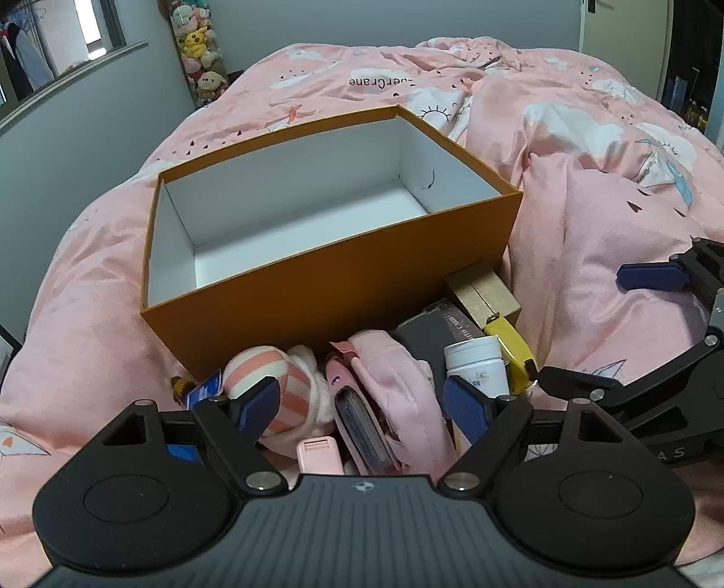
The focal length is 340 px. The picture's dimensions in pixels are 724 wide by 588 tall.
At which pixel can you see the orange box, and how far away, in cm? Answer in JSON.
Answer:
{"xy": [316, 271], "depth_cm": 21.5}

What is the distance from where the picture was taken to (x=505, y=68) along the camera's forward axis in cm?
78.3

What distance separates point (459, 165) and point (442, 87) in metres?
0.306

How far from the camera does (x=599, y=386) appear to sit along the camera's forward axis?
12.0cm

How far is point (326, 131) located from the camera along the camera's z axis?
35.0 cm

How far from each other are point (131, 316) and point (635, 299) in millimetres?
393

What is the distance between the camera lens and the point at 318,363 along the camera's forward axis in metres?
0.268

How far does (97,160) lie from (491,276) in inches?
69.40

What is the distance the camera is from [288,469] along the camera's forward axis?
9.00 inches

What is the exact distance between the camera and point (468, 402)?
11.4cm

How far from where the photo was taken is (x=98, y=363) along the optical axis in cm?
19.4

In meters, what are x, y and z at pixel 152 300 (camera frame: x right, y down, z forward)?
(-0.148, -0.002, 0.203)

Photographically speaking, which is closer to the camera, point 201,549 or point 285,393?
point 201,549

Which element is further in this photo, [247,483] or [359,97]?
[359,97]

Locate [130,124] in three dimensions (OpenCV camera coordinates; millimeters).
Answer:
(-1260, -959, 1305)

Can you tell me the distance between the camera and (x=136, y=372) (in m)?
0.219

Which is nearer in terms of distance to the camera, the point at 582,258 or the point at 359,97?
the point at 582,258

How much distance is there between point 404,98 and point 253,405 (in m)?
0.527
